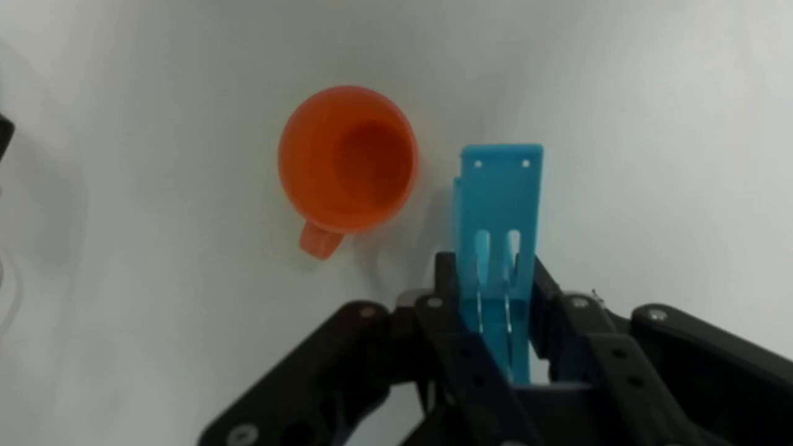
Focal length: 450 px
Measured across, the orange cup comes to 61 millimeters.
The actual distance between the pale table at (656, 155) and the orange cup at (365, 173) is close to 127 millimeters.
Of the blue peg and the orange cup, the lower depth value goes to the blue peg.
